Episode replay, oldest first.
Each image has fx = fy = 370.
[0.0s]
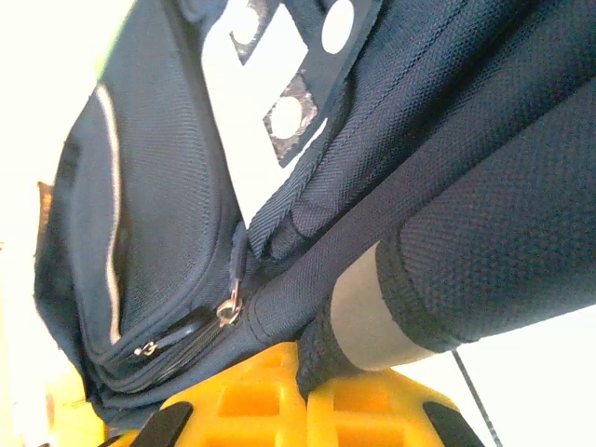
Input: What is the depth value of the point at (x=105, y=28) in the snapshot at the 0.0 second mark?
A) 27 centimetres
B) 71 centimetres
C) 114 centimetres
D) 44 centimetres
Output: D)
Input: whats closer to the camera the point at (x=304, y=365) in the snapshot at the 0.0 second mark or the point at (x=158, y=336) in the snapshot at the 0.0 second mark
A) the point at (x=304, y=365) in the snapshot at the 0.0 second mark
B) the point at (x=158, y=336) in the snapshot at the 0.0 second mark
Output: A)
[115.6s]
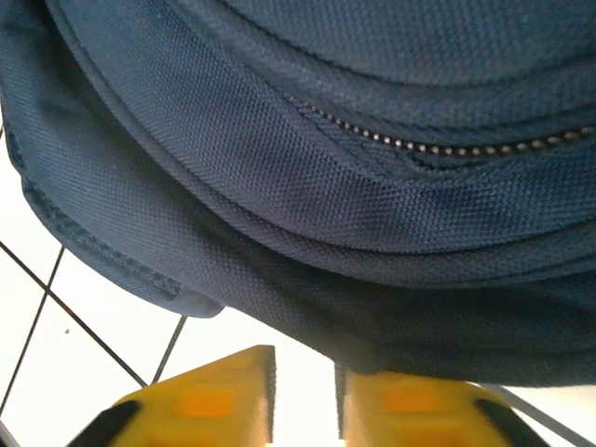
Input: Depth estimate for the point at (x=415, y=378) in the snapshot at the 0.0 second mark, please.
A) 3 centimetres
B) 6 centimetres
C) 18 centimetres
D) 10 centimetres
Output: C)
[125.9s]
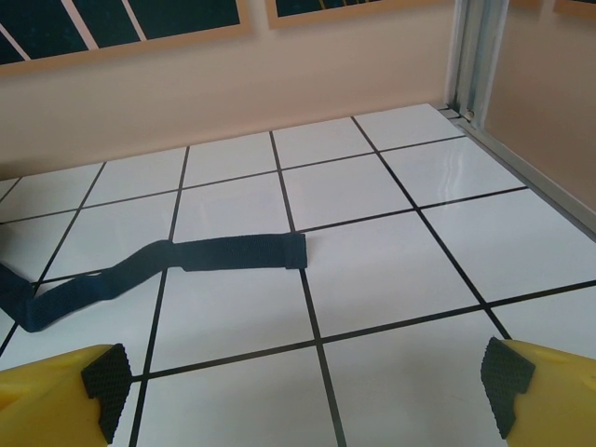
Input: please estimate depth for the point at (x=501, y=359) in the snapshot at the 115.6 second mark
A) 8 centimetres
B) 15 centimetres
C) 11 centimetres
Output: A)
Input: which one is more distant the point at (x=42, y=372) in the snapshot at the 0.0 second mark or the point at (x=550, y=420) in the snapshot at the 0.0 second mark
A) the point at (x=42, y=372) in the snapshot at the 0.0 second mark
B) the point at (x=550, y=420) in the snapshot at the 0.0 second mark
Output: A)
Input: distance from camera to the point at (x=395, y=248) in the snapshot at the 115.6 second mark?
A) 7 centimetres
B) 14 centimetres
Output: A)
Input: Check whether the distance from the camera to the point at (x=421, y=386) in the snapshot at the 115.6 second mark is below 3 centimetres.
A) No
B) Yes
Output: A)
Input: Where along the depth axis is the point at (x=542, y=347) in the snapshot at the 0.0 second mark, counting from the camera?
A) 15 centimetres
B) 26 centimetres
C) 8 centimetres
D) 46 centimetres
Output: A)
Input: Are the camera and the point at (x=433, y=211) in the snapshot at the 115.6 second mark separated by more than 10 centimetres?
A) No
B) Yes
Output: A)
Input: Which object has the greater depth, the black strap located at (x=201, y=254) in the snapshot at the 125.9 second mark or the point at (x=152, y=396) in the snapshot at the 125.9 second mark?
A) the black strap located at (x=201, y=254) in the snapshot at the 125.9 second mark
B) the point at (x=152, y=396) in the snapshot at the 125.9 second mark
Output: A)
